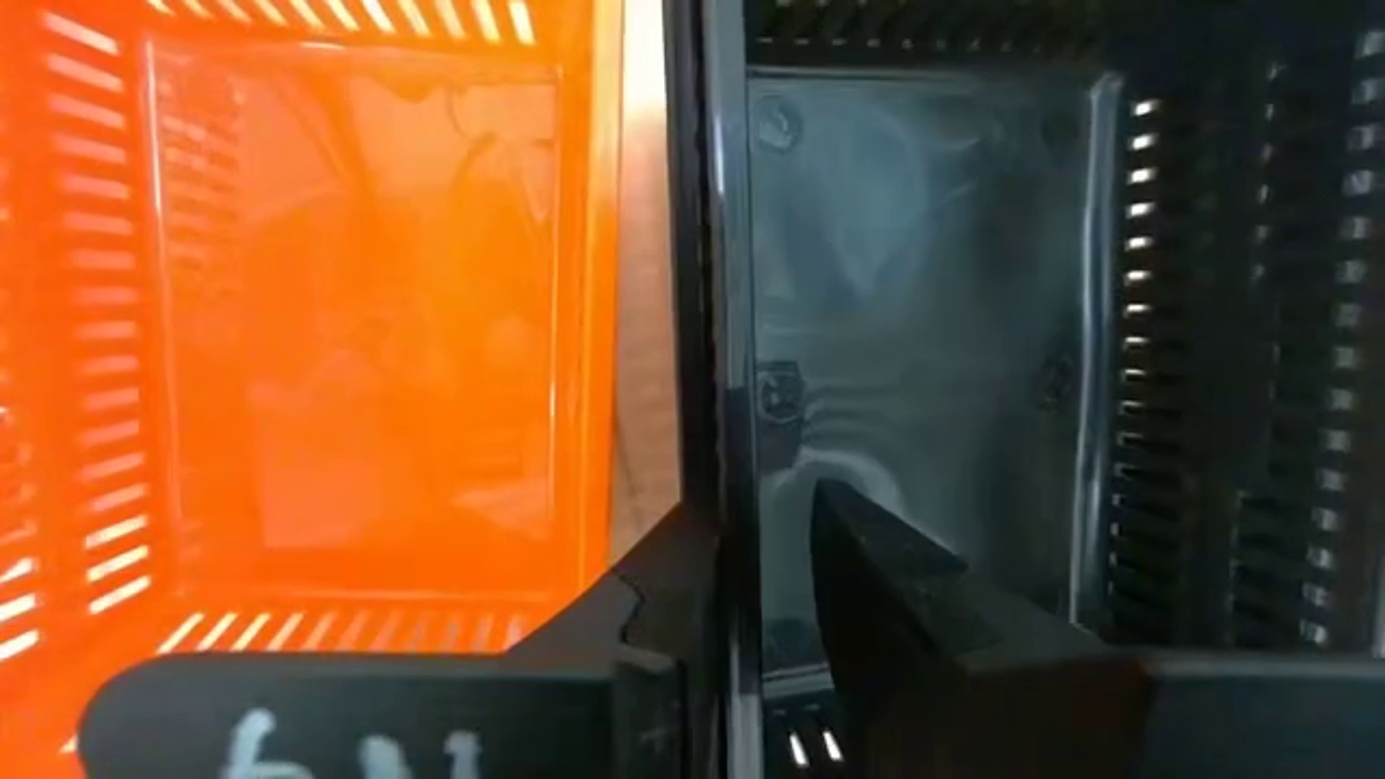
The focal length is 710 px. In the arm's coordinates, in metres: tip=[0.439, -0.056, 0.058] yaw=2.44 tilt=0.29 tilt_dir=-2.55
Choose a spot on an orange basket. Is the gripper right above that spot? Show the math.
Orange basket: pixel (347, 325)
Spot straight below the gripper: (718, 449)
Offset right in the picture ≈ -0.085 m
Offset up in the picture ≈ 0.030 m
Picture right, in the arm's axes = (cos(yaw), sin(yaw)) = (cos(2.44), sin(2.44)) = (-0.764, 0.645)
Picture up, in the arm's axes = (-sin(yaw), cos(yaw)) = (-0.645, -0.764)
Move = offset right * picture right + offset up * picture up = -0.085 * (-0.764, 0.645) + 0.030 * (-0.645, -0.764) = (0.046, -0.078) m
Target = tip + move = (0.439, -0.056) + (0.046, -0.078) = (0.485, -0.134) m
Length of the move = sqrt(0.046^2 + (-0.078)^2) = 0.091 m
Lined up (within 0.02 m)? 0.091 >= 0.02, so no
